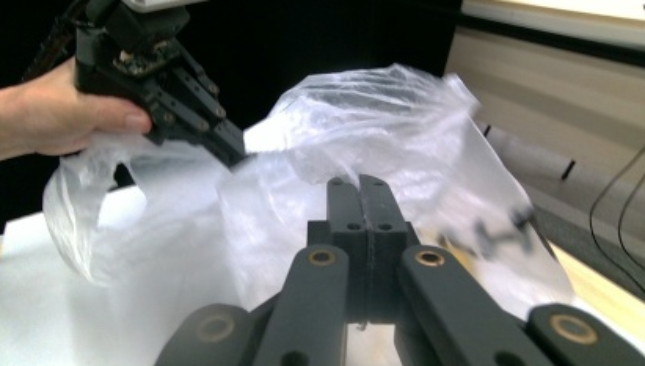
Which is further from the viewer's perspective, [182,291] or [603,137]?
[603,137]

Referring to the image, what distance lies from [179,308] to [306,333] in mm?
335

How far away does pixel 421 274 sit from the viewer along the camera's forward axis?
66 mm

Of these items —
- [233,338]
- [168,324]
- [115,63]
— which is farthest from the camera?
[168,324]

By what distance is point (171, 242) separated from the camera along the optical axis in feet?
1.328

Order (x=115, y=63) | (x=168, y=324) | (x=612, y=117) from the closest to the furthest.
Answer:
(x=115, y=63) → (x=168, y=324) → (x=612, y=117)

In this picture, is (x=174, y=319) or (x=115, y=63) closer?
(x=115, y=63)

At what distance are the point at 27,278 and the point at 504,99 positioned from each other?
1569 mm

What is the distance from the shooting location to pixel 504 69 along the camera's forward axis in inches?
53.58

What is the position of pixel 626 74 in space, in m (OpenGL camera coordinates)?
(0.952, 0.339, -1.053)

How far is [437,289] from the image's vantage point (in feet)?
0.201

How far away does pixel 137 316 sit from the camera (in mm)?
333

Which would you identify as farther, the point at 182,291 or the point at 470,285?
the point at 182,291

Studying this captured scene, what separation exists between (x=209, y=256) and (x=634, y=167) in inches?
55.74

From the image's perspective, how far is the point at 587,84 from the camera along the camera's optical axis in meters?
1.148

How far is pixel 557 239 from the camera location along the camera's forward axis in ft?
4.252

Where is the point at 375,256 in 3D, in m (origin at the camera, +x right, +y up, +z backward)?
(0.013, -0.017, -0.080)

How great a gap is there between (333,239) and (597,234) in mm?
1623

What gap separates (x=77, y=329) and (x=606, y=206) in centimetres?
180.5

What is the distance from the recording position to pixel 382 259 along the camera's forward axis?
8.0cm

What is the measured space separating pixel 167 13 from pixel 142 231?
288 millimetres

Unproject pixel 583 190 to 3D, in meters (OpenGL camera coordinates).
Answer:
(1.164, -0.035, -1.505)

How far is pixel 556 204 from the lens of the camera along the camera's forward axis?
144.4cm
